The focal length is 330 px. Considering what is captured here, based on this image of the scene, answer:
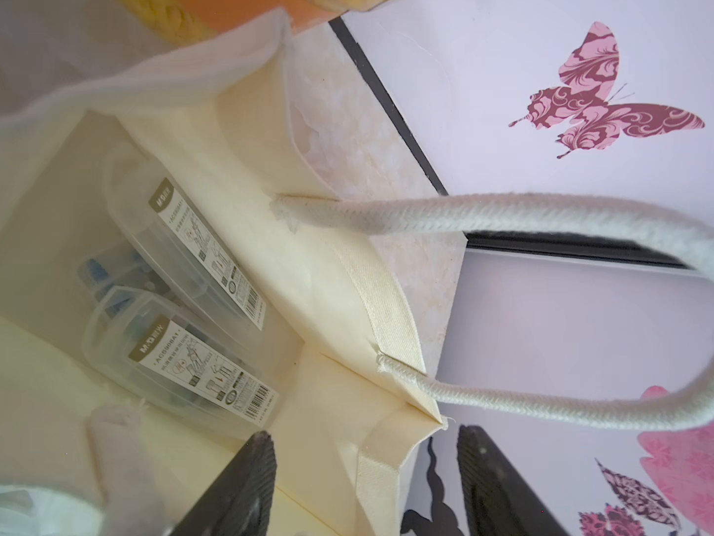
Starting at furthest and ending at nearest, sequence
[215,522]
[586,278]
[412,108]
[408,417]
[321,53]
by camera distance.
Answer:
[586,278]
[412,108]
[321,53]
[408,417]
[215,522]

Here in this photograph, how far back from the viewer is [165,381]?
19.7 centimetres

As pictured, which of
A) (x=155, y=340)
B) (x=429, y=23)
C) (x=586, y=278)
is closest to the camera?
(x=155, y=340)

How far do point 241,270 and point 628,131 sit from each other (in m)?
0.46

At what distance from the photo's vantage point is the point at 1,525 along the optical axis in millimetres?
167

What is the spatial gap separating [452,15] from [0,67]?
337 mm

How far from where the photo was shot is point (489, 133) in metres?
0.45

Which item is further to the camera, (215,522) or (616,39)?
(616,39)

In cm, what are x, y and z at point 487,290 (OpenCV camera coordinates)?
(26.3, 4.1, 65.9)

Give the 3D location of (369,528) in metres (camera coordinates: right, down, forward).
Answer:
(0.007, 0.139, 0.191)

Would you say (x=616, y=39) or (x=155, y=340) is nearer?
(x=155, y=340)

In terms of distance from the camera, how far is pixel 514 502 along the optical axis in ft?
0.22

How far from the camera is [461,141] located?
0.47m

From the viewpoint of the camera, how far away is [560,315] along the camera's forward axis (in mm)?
573

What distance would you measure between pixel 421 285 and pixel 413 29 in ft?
1.00

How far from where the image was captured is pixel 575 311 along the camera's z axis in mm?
561

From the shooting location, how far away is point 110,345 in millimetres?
177

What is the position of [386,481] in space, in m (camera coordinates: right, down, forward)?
(0.017, 0.112, 0.187)

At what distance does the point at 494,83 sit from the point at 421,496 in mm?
625

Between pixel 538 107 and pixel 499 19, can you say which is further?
pixel 538 107

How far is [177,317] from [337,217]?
130 millimetres

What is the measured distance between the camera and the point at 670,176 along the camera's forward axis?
0.42 m
